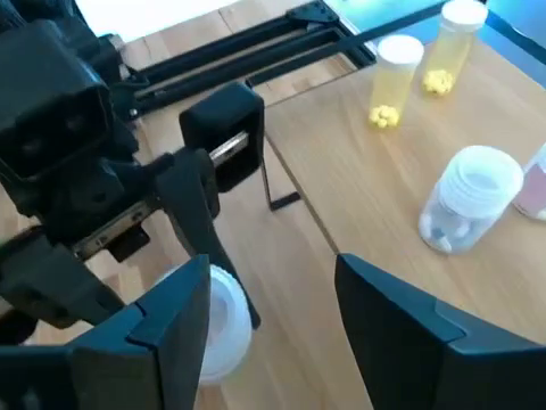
Before grasping, the arm should get the white cap near <462, 23> into the image centre. Should the camera yaw right or left?
A: left B: right
=> B
Would you need to add to the white cap near <462, 23>'s x-coordinate to reach the centre's x?
A: yes B: no
=> B
